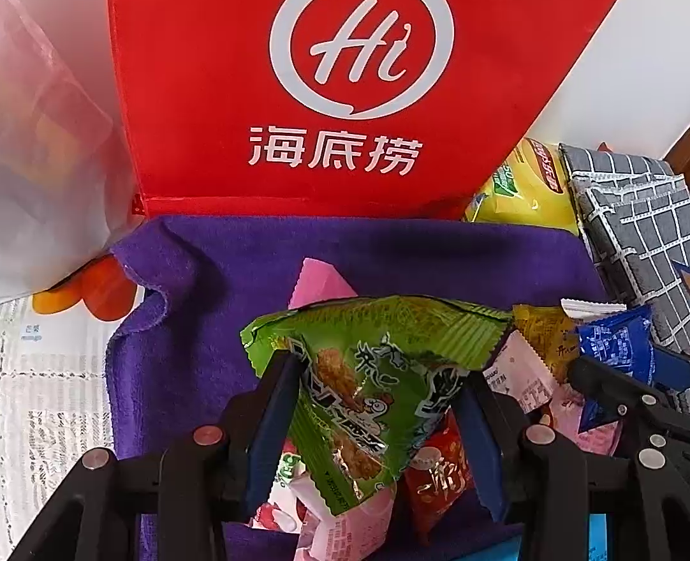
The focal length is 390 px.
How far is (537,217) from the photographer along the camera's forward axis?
0.990 ft

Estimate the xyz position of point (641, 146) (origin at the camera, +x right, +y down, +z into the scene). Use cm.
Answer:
(42.5, -18.9, 41.9)

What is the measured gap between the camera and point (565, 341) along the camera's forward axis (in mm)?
220

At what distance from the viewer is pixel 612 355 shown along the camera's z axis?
15.4 cm

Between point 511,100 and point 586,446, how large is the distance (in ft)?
0.661

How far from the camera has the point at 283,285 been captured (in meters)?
0.248

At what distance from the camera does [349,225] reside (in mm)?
249

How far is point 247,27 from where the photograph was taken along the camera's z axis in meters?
0.133

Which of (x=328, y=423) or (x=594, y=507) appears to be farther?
(x=328, y=423)

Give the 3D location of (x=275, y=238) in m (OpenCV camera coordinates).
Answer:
(-0.043, -0.026, 0.241)

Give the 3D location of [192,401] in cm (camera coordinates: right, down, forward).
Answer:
(-8.2, 6.5, 19.2)

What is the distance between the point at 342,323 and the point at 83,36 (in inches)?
9.80

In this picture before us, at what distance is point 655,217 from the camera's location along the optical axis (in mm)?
341

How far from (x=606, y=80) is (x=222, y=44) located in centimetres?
38.9

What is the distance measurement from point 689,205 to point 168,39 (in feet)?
1.748

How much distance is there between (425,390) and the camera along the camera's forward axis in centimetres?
9.7

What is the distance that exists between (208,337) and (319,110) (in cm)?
14.0

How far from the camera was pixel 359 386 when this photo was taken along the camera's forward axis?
10.4 centimetres

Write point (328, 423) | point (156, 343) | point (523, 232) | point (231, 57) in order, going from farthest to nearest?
point (523, 232)
point (156, 343)
point (231, 57)
point (328, 423)

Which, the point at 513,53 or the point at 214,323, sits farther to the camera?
the point at 214,323

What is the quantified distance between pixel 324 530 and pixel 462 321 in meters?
0.106

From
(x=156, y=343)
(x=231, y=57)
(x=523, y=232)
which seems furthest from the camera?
(x=523, y=232)

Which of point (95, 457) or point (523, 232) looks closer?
point (95, 457)
